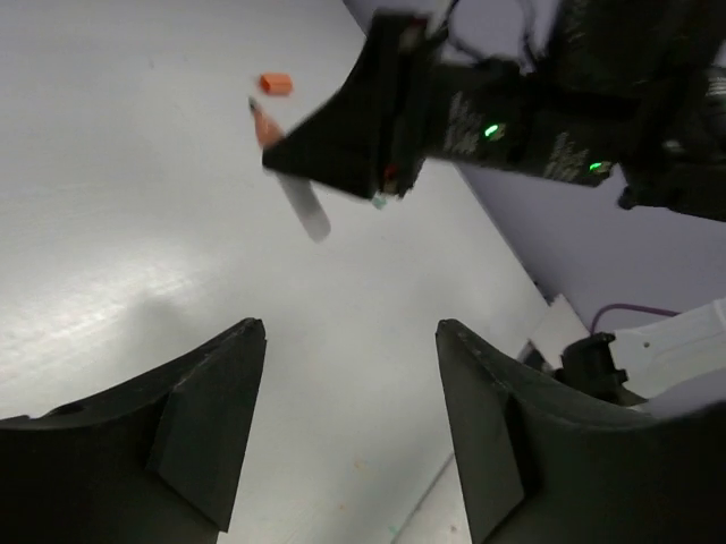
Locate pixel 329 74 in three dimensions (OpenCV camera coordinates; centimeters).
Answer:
(-5.3, -29.6, 64.0)

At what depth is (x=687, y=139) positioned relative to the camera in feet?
0.695

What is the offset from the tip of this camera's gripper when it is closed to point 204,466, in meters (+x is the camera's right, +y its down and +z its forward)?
(-0.030, 0.026, -0.051)

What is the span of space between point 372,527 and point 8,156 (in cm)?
40.1

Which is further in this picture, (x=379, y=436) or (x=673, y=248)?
(x=673, y=248)

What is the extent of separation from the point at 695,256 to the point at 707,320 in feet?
1.063

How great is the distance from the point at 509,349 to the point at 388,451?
286 mm

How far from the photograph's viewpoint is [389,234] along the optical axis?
22.15 inches

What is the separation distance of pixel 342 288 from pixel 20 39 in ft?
1.138

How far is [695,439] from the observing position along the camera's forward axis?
38 millimetres

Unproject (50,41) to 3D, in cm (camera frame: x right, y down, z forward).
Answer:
(-27.0, -20.3, 37.6)

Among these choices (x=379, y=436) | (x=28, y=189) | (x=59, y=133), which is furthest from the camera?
(x=379, y=436)

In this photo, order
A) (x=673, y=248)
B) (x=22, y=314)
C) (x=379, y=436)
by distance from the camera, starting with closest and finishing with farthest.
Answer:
(x=22, y=314) → (x=379, y=436) → (x=673, y=248)

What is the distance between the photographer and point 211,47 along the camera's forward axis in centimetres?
50.2

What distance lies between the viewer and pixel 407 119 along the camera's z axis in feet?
0.765

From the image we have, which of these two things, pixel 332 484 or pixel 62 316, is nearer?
pixel 62 316

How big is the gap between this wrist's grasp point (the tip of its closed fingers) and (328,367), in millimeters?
275

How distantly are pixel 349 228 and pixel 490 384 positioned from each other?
1.440ft

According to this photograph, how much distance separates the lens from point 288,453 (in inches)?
13.90

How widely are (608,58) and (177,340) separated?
321 millimetres

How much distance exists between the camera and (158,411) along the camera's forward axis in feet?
0.255

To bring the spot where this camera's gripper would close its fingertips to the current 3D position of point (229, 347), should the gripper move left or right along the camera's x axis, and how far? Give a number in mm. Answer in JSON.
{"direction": "left", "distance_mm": 30}

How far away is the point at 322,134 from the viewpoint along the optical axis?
10.27 inches

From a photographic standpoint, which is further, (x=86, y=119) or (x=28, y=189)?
(x=86, y=119)

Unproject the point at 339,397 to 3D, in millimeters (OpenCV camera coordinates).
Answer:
(-24, 109, 407)

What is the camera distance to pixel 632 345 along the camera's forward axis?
1.500 feet

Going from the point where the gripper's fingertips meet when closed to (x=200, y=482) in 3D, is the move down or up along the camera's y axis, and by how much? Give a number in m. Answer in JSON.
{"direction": "down", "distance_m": 0.028}
